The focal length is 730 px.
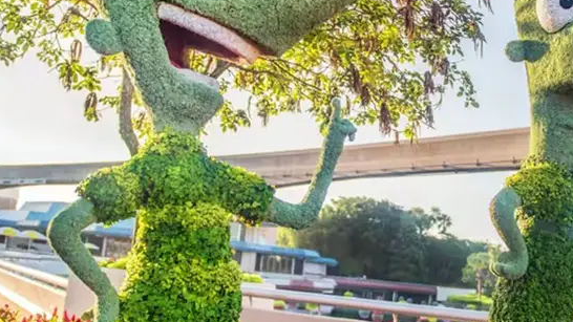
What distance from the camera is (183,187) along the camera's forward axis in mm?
3614

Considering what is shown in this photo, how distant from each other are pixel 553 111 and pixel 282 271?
4528cm

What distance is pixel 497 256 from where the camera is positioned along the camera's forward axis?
4.81 metres

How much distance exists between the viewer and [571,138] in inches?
196

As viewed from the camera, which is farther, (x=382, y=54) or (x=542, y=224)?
(x=382, y=54)

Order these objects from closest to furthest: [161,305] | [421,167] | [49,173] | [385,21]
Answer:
[161,305] → [385,21] → [421,167] → [49,173]

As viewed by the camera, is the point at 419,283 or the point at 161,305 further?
the point at 419,283

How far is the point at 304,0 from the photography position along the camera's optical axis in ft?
13.0

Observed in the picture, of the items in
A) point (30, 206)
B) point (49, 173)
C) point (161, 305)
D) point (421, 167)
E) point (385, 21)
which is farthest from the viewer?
point (30, 206)

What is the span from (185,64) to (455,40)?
205 inches

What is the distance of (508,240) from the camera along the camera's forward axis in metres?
4.69

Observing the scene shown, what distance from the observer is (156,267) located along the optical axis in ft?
11.7

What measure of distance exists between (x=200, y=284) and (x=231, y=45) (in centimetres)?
133

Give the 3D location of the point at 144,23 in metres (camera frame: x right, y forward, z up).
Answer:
(-0.73, 3.78, 0.71)

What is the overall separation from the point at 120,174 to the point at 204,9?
0.97 metres

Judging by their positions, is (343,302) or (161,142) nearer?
(161,142)

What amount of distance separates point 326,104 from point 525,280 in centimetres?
469

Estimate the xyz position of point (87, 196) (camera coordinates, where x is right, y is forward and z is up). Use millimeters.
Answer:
(-939, 3534, -166)

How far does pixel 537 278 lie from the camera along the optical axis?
482 cm

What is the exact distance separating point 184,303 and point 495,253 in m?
2.34

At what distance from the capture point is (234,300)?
3636 millimetres

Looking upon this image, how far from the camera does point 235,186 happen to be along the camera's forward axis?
12.3 feet

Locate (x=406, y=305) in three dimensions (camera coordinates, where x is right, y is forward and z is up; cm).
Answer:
(146, 887, -176)
